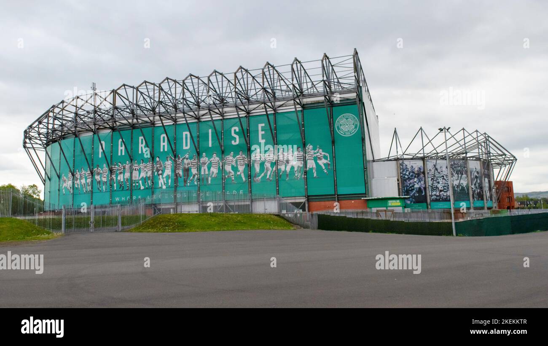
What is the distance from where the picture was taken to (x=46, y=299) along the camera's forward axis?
7.55 m

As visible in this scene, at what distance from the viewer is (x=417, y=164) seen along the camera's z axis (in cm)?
5172

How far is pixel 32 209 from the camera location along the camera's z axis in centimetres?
2684

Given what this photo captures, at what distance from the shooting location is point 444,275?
30.9ft

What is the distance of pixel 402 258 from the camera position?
41.4ft

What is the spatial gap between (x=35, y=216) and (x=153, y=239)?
10659 mm

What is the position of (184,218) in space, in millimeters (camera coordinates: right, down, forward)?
(-6640, 3422, 29953)

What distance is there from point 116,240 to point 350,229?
1695cm

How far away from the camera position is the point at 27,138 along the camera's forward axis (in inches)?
2343

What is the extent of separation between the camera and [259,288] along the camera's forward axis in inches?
323

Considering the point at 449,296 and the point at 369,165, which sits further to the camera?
the point at 369,165

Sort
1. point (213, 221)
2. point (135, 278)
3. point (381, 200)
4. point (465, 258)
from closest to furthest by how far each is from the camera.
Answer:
point (135, 278) < point (465, 258) < point (213, 221) < point (381, 200)

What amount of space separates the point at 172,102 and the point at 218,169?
34.5 ft

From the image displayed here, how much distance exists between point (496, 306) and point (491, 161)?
191 ft

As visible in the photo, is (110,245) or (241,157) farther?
(241,157)

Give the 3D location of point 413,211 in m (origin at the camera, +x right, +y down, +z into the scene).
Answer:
(11.14, 3.10, 32.16)

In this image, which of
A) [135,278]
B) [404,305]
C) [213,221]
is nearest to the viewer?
[404,305]

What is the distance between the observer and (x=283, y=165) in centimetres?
5056

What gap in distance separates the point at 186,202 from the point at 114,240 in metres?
23.9

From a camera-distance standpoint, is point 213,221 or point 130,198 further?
point 130,198

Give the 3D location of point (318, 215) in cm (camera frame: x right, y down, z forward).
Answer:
(352, 336, 3209)

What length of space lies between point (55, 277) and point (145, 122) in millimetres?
49942

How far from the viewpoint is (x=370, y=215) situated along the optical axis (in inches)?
1299
